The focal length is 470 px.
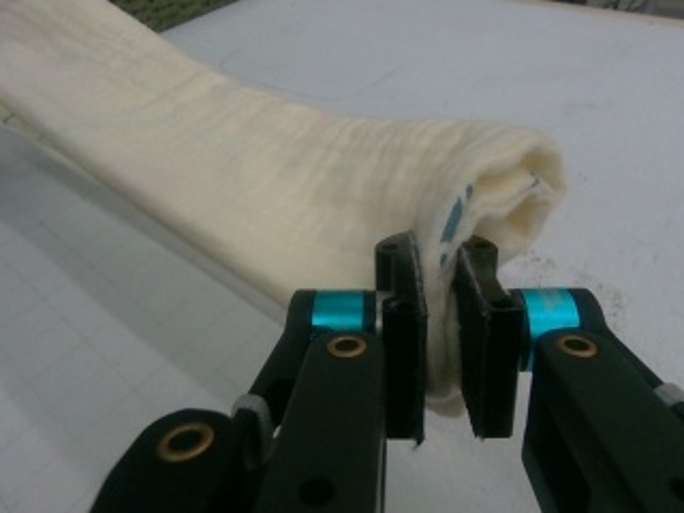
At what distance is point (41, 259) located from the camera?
243 millimetres

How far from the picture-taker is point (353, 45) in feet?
1.258

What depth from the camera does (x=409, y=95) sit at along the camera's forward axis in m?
0.312

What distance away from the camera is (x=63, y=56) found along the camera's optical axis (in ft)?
0.721

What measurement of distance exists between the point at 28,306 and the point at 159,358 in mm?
77

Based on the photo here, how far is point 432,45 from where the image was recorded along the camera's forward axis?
36.4 cm

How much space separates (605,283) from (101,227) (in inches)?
9.69

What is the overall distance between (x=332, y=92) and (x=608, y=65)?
0.639ft

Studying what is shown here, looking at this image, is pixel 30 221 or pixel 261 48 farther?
pixel 261 48

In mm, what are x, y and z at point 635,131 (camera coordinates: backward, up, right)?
(-249, 71, 167)

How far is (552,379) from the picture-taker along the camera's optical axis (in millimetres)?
62

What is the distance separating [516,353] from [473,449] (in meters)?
0.085

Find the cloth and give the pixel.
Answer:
(285,182)

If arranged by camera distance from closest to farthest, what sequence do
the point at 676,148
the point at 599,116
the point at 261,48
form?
the point at 676,148 < the point at 599,116 < the point at 261,48

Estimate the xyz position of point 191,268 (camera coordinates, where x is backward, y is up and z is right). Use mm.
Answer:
(-223, -5, -69)

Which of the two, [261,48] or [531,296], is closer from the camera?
[531,296]

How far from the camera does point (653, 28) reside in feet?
1.113

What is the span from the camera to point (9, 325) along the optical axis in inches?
8.43
